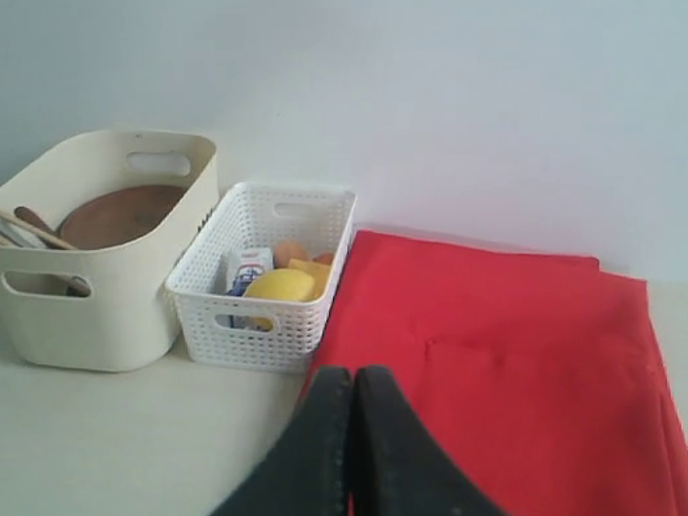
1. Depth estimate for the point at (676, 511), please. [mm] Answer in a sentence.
The camera is separated from the point at (676, 511) by 458 millimetres.
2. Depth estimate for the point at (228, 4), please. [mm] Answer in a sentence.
The camera is separated from the point at (228, 4) by 615 millimetres.
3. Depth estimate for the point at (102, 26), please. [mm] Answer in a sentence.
The camera is separated from the point at (102, 26) by 652 millimetres.
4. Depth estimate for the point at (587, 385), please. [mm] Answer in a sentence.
The camera is separated from the point at (587, 385) by 563 millimetres.
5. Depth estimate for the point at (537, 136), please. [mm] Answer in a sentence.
The camera is separated from the point at (537, 136) by 637 millimetres.
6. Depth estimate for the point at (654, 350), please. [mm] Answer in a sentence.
The camera is separated from the point at (654, 350) by 597 millimetres.
